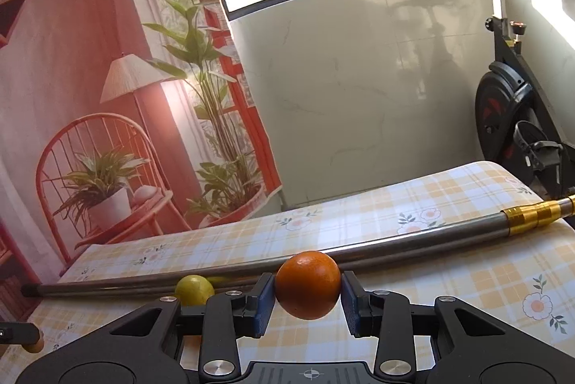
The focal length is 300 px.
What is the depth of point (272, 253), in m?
0.39
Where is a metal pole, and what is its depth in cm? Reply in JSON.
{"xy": [362, 250], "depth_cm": 30.2}
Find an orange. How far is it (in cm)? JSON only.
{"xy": [308, 284], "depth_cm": 12.5}
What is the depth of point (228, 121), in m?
1.08
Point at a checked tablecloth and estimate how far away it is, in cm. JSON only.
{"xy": [482, 282], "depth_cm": 24.1}
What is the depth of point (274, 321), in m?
0.28
